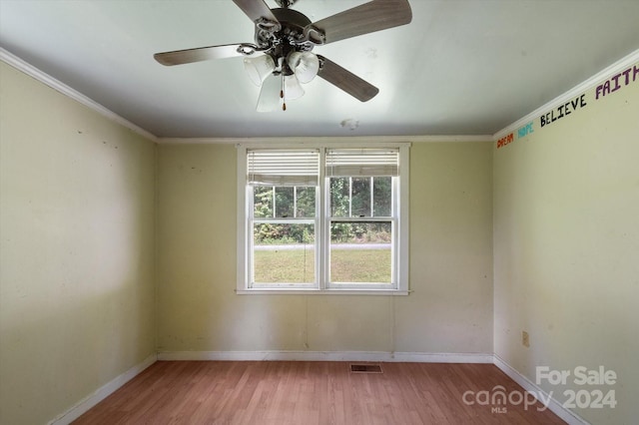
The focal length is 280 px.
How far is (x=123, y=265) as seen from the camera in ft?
8.33

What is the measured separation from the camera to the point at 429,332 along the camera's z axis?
9.66 feet

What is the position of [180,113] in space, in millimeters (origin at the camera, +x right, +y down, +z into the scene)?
(-1188, -847, 2377)

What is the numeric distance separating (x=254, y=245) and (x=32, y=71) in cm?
213

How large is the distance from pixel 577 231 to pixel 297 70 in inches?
85.5

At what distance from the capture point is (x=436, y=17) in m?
1.27

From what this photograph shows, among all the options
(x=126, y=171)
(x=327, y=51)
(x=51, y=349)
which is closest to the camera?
(x=327, y=51)

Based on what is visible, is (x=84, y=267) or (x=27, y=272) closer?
(x=27, y=272)

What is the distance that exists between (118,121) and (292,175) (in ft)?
5.39

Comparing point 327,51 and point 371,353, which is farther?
point 371,353

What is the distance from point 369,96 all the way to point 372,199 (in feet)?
5.75

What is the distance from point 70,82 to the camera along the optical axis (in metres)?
1.88

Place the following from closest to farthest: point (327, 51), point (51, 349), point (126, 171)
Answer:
point (327, 51) < point (51, 349) < point (126, 171)

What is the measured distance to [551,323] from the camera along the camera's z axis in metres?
2.15

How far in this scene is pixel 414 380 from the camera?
2.58 metres

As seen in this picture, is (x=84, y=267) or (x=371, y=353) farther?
(x=371, y=353)

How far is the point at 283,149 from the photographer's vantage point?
305 cm

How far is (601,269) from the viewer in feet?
5.78

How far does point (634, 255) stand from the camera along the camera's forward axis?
5.16ft

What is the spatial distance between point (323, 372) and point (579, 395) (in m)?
1.94

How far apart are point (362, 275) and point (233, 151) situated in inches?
77.9

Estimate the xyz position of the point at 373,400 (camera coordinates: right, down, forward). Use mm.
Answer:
(448, 1548, 2293)

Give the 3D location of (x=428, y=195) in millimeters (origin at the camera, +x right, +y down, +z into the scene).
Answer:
(1174, -188, 2992)
